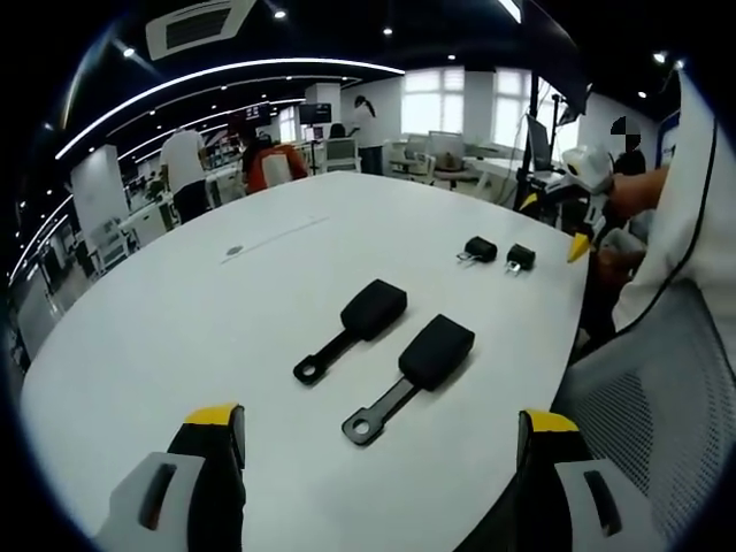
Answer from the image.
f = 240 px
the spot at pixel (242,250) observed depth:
0.44m
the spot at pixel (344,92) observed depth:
4.33m
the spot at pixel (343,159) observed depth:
2.62m
